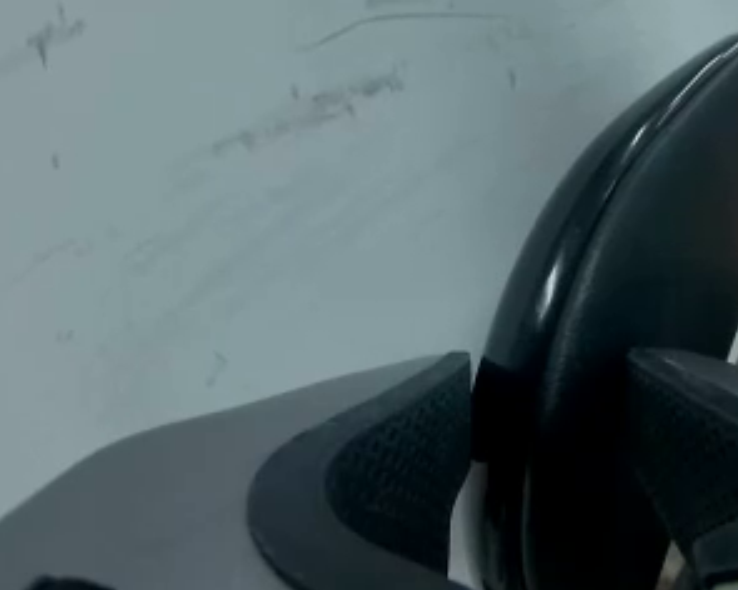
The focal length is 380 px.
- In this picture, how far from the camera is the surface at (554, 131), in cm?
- 23.4 cm.
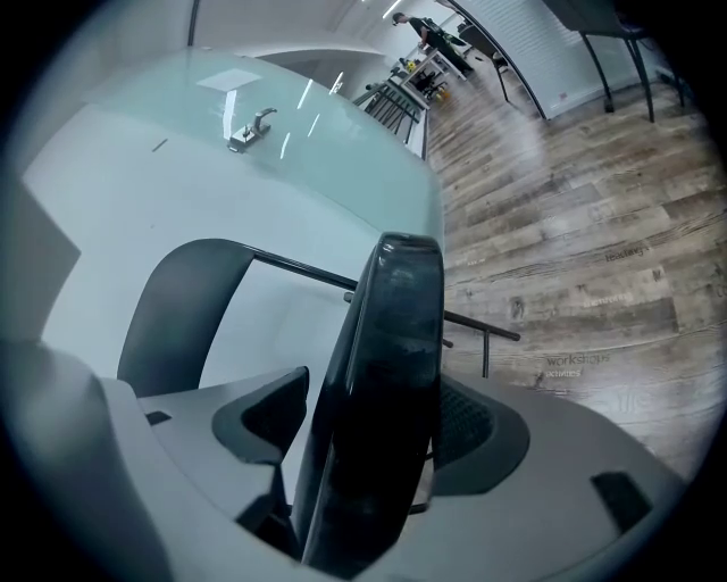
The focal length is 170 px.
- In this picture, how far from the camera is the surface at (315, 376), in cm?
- 52.6 cm.
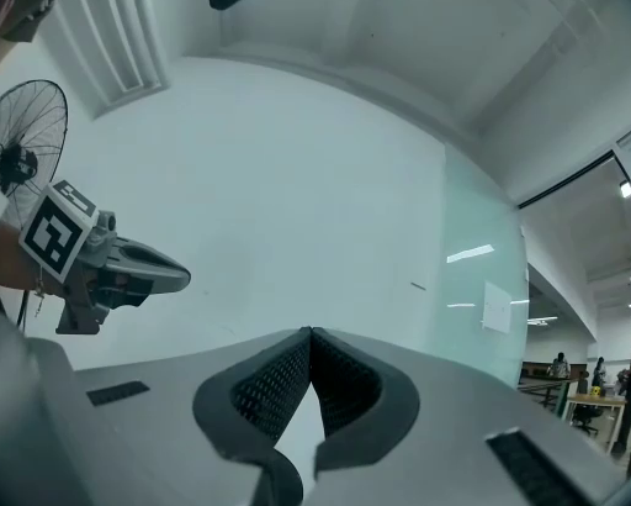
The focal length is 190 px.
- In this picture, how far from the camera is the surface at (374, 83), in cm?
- 135.7 cm.
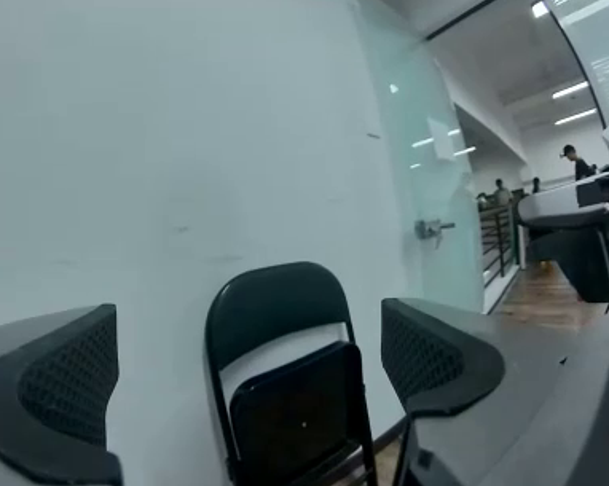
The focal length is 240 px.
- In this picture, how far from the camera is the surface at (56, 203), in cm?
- 34.7 cm.
